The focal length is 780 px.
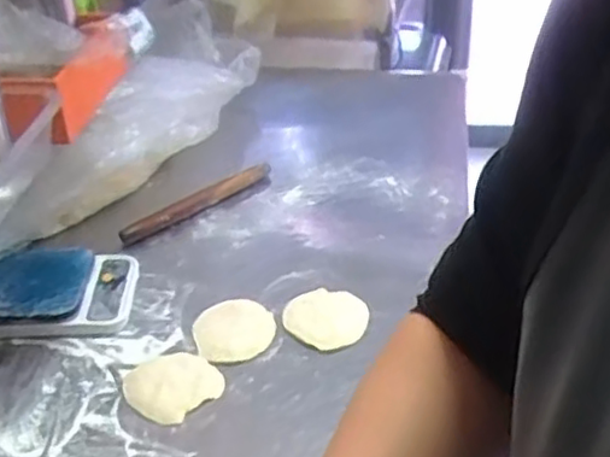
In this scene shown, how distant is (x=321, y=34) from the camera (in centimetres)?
155.2

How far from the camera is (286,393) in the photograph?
2.676 ft

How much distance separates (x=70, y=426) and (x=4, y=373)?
11.5cm

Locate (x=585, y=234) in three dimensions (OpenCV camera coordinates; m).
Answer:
(0.096, 0.002, 0.269)

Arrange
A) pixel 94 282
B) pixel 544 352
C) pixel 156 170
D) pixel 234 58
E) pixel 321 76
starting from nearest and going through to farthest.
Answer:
pixel 544 352, pixel 94 282, pixel 156 170, pixel 234 58, pixel 321 76

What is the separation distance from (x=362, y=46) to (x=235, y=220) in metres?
0.693

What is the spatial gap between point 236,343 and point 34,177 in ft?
0.986

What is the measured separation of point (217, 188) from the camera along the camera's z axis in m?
1.112

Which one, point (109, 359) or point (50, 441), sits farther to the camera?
point (109, 359)

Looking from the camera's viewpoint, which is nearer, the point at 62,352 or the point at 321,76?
the point at 62,352

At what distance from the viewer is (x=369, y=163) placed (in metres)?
1.192

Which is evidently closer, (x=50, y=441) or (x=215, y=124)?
(x=50, y=441)

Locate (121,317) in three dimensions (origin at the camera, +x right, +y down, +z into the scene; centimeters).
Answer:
(-21.5, 10.4, 90.3)

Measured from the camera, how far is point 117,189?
3.504 feet

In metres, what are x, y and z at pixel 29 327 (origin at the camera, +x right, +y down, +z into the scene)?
(-0.315, 0.113, 0.881)

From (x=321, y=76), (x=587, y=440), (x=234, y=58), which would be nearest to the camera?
(x=587, y=440)

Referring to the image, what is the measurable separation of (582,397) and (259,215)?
84.5 cm

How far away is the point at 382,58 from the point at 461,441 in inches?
55.49

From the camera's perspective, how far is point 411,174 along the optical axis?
117.2 cm

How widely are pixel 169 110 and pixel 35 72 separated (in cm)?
39.3

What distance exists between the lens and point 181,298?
0.946 m

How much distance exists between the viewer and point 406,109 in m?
1.369

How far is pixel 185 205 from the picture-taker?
3.523 feet
